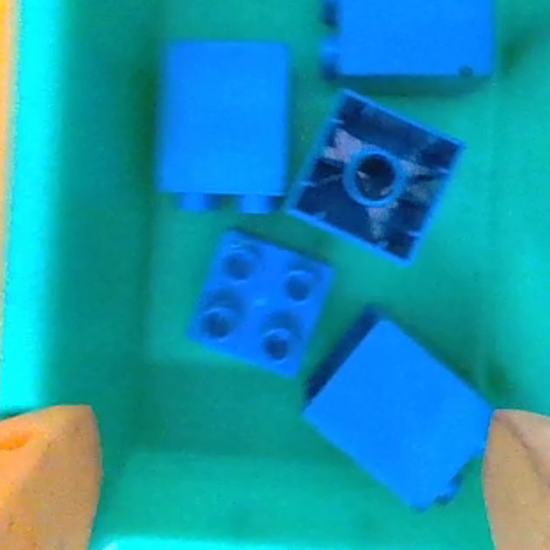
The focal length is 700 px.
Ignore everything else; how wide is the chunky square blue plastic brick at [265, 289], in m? ~0.030 m
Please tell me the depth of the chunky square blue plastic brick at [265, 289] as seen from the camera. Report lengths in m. ~0.183 m
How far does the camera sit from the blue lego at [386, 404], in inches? ~6.7 in
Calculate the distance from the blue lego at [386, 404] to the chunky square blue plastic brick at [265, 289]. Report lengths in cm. ~4.2 cm
